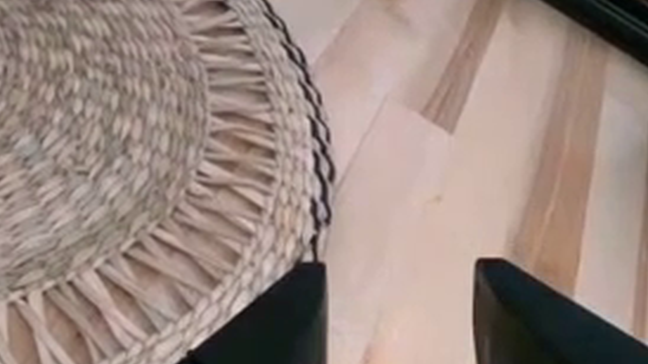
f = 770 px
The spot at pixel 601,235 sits 17.0 in from the camera.
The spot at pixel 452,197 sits 15.7 in from the camera.
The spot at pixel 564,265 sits 15.8 in from the camera.
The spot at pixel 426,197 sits 15.4 in from the camera.
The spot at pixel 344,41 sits 17.7 in from the camera.
